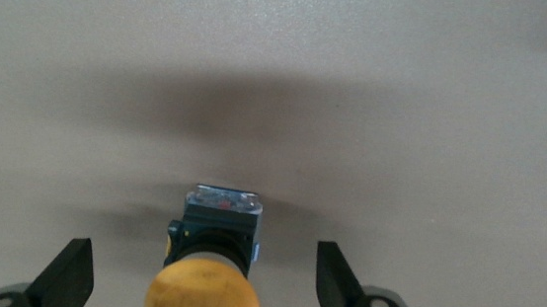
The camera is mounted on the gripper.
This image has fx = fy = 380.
Prompt: How far is the yellow button at column 201, row 303 from my fingertips? No need to be exact.
Response: 4 centimeters

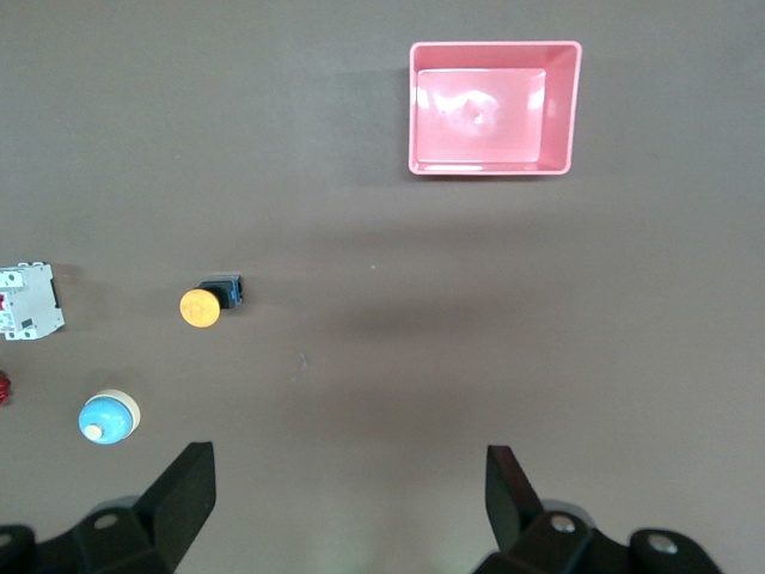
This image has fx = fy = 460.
Prompt: How far is the pink box at column 493, row 108 from my fingertips? No need to be exact.
Response: 40 centimeters

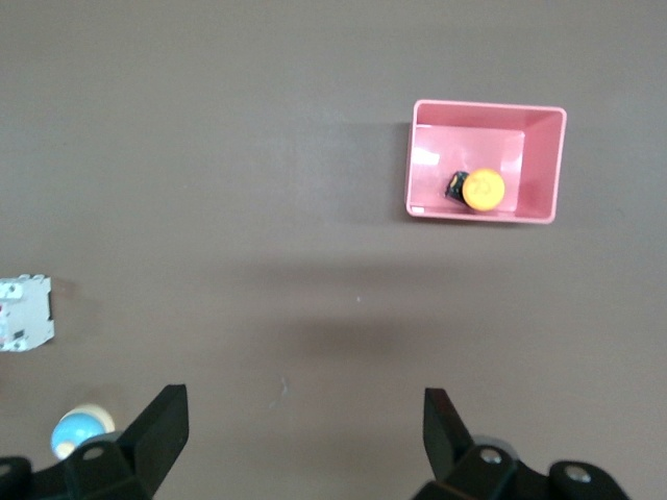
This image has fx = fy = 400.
Prompt: How far is the yellow button at column 485, row 184 from my fingertips? No need to be exact.
Response: 29 centimeters

